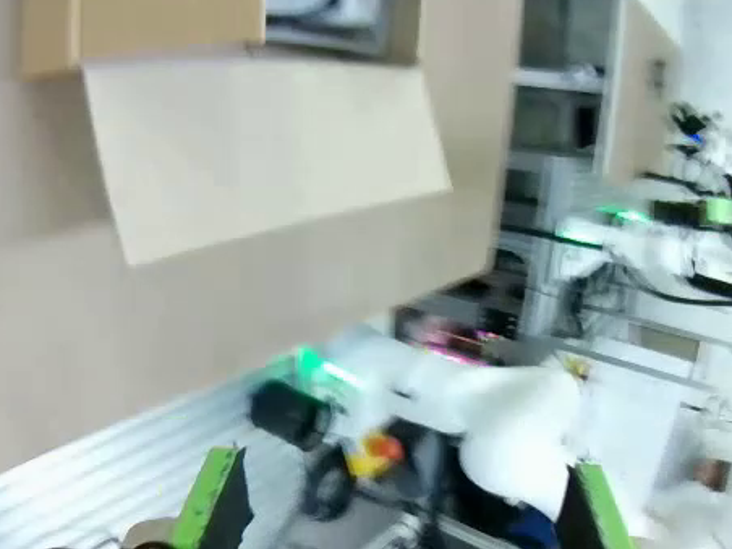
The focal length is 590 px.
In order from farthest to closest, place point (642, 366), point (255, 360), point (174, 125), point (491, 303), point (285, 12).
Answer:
point (491, 303)
point (642, 366)
point (255, 360)
point (285, 12)
point (174, 125)

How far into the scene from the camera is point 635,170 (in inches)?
69.90

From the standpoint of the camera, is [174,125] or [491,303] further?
[491,303]

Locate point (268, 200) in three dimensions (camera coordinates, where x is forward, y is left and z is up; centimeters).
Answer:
(42.4, 7.1, 5.5)

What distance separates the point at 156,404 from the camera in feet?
1.709

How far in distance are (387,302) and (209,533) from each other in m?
0.692

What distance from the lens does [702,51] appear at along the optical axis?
2465mm

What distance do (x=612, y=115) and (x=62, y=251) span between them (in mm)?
1454

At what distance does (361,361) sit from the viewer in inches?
34.07

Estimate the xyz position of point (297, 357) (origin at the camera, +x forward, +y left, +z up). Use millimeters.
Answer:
(877, 104, -124)

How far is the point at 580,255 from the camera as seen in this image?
1750 millimetres

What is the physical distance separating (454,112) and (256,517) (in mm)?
698

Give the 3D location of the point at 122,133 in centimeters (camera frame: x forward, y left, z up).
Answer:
(31.4, 14.0, 8.3)

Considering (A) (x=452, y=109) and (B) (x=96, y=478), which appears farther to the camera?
(A) (x=452, y=109)

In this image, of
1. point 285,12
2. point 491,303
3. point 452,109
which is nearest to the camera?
point 285,12

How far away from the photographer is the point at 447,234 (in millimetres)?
878

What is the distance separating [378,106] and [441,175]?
0.088m

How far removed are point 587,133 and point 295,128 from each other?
101.39 inches

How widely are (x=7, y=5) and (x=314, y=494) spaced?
34.88 inches

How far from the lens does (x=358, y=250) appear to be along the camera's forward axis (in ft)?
2.348

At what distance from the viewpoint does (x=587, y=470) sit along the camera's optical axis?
0.124 m

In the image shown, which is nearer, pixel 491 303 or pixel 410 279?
pixel 410 279

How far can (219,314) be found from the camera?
562 mm
